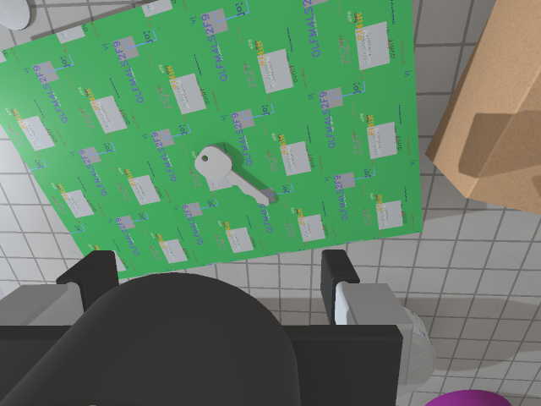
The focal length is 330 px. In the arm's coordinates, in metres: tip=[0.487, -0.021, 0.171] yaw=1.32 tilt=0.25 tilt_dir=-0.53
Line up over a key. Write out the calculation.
Key: at (223, 170)
Going straight down, the gripper lands at: (244, 189)
Offset right in the image ≈ -0.013 m
Offset up in the image ≈ 0.013 m
Image right, in the arm's axes = (cos(yaw), sin(yaw)) = (cos(1.32), sin(1.32)) = (0.248, 0.969)
Image up, in the arm's axes = (-sin(yaw), cos(yaw)) = (-0.969, 0.248)
Move = offset right · image right + offset up · image up = -0.013 · (0.248, 0.969) + 0.013 · (-0.969, 0.248) = (-0.016, -0.009) m
New position = tip + move = (0.487, -0.021) + (-0.016, -0.009) = (0.471, -0.030) m
Distance to move = √((-0.016)² + (-0.009)²) = 0.018 m
Lined up already (within 0.02 m)? 0.018 < 0.02, so yes
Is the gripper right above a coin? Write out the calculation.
Coin: at (15, 13)
Going straight down, the gripper lands at: (244, 189)
Offset right in the image ≈ -0.132 m
Offset up in the image ≈ 0.098 m
Image right, in the arm's axes = (cos(yaw), sin(yaw)) = (cos(1.32), sin(1.32)) = (0.248, 0.969)
Image up, in the arm's axes = (-sin(yaw), cos(yaw)) = (-0.969, 0.248)
Move = offset right · image right + offset up · image up = -0.132 · (0.248, 0.969) + 0.098 · (-0.969, 0.248) = (-0.128, -0.104) m
New position = tip + move = (0.487, -0.021) + (-0.128, -0.104) = (0.359, -0.125) m
Distance to move = √((-0.128)² + (-0.104)²) = 0.165 m
Lined up (within 0.02 m)? 0.165 ≥ 0.02, so no
